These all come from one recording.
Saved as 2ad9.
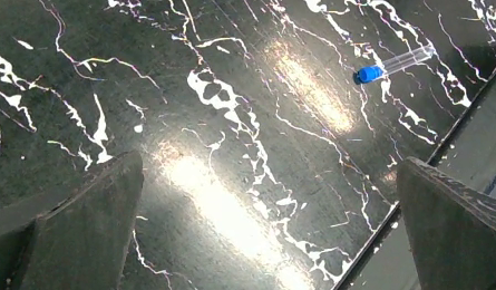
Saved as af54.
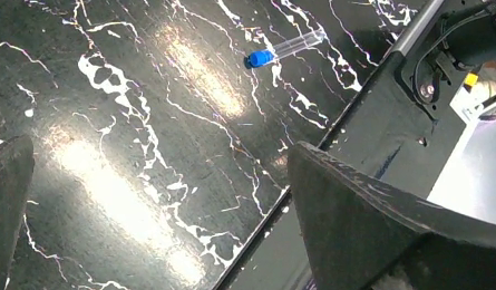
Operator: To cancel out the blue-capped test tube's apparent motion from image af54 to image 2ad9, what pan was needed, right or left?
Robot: Right
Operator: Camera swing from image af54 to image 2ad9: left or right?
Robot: Left
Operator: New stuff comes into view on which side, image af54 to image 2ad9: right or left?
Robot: Left
